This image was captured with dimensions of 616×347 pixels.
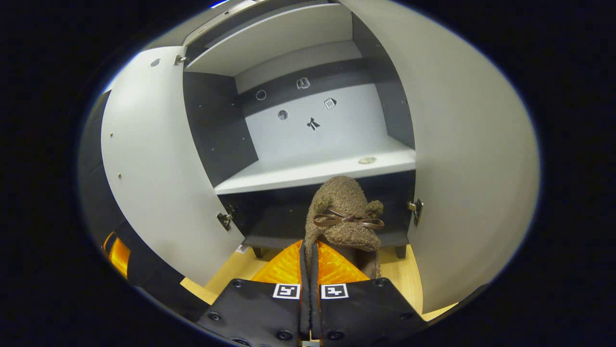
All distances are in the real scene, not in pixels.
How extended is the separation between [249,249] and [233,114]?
23.78 inches

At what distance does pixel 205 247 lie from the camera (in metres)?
0.299

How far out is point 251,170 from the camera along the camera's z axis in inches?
19.16

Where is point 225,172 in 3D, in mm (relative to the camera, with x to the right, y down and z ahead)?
(-274, -16, 452)

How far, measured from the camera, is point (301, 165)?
378mm

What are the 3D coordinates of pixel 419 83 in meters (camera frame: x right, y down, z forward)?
(0.143, -0.138, 0.121)

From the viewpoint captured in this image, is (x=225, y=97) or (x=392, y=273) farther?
(x=225, y=97)

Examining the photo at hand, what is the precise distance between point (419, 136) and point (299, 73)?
474mm

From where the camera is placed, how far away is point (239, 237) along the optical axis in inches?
17.06

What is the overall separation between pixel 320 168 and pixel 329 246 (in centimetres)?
21.3

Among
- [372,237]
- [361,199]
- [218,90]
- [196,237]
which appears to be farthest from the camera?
[218,90]

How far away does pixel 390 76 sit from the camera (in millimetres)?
224

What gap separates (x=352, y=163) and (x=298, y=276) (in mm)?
263

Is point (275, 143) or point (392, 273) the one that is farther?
point (275, 143)

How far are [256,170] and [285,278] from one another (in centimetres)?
43.0

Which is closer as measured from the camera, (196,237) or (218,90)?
(196,237)

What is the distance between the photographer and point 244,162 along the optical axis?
1.823 ft

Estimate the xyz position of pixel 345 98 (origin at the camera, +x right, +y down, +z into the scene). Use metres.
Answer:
(0.124, -0.302, 0.450)

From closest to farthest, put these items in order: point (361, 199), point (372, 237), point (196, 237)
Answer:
point (372, 237) → point (361, 199) → point (196, 237)

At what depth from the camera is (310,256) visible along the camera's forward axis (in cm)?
11.0

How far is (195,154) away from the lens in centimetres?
33.0

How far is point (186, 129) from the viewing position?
299 mm

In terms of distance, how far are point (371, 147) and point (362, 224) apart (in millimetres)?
328
